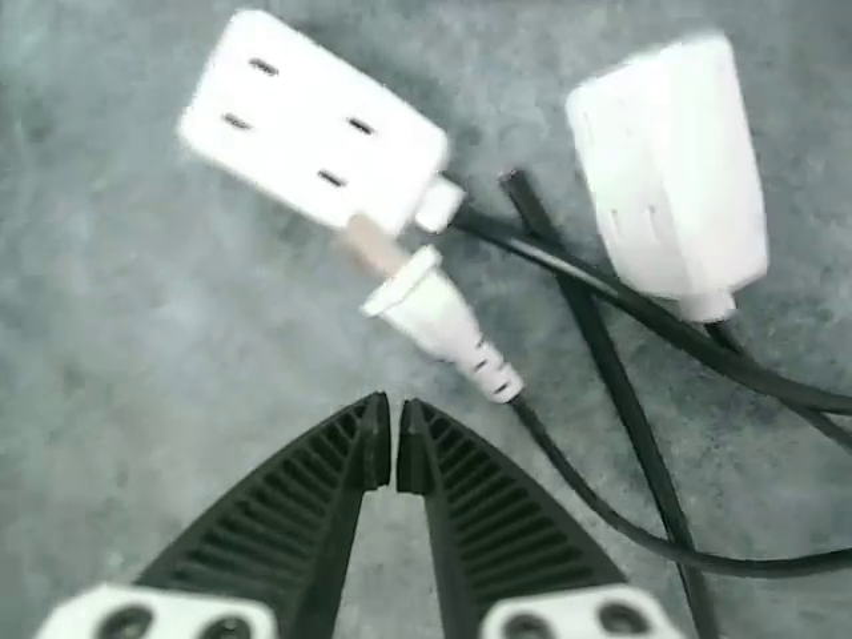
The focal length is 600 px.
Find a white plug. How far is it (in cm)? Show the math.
Pixel: (658, 125)
Edge pixels: (641, 54), (715, 320)
Size in pixels = sqrt((715 - 641)^2 + (320 - 54)^2) = 276 px
Physical size: about 5.6 cm
Distance from the camera = focal length * physical size / size in pixels = 600 * 5.6 / 276 = 12.2 cm
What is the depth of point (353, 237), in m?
0.13
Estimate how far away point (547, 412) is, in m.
0.15
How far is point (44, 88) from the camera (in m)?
0.14
